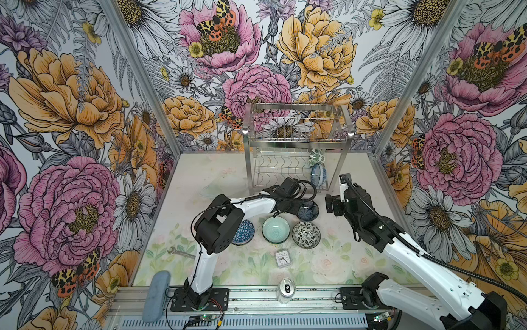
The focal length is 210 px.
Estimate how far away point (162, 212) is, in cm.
96.6
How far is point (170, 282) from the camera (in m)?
0.784
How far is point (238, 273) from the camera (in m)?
0.811
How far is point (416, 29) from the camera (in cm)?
80.1
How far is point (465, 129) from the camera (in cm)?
72.0
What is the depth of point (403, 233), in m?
0.523
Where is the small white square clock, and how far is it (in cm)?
(283, 259), 82.6 cm
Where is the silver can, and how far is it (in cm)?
(286, 287), 65.5 cm
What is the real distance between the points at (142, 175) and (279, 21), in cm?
84.2
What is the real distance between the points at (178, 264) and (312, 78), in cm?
96.9
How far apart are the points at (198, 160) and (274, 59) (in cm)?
66.9
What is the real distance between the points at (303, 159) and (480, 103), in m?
0.702
